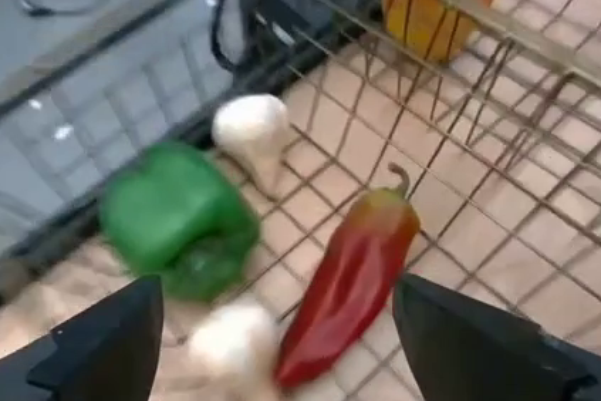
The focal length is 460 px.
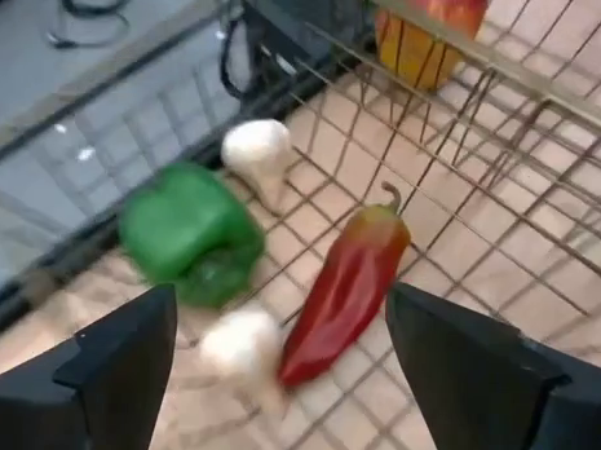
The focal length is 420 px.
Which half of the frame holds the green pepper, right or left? left
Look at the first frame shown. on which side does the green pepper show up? left
